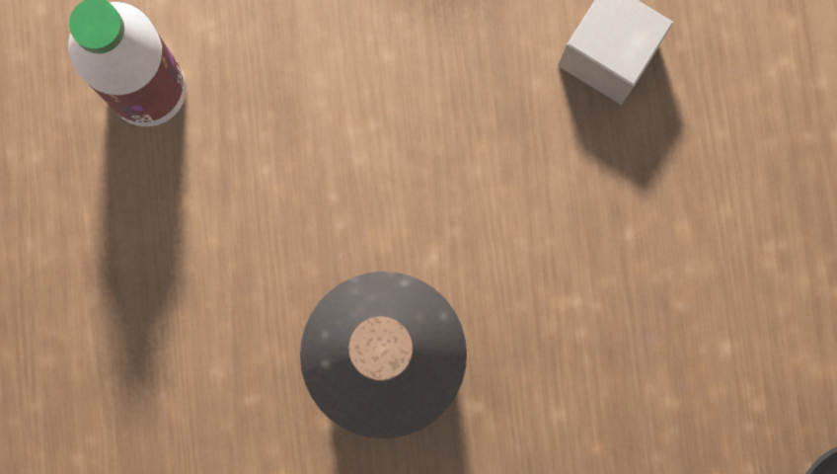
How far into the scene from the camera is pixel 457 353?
777 millimetres

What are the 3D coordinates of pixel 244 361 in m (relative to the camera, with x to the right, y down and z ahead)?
(-0.119, 0.085, 1.018)

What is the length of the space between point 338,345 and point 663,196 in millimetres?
364

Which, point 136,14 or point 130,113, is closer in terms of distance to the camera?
point 136,14

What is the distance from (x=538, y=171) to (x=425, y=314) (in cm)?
29.6

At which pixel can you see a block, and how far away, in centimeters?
(614, 45), 98.2 centimeters

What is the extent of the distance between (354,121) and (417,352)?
0.333 m

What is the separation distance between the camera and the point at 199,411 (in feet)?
3.326

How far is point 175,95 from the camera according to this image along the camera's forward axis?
1.007 m

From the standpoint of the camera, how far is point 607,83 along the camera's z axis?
1010mm

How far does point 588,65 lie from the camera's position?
99.7 centimetres

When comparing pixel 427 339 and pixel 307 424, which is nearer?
pixel 427 339

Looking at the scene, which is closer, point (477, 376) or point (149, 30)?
point (149, 30)

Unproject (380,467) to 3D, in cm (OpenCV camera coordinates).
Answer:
(-2.6, 15.6, 101.0)

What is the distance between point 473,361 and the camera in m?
1.019

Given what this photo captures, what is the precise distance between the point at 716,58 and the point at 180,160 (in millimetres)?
380

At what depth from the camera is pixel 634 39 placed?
0.982 m

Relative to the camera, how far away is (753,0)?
3.443 feet
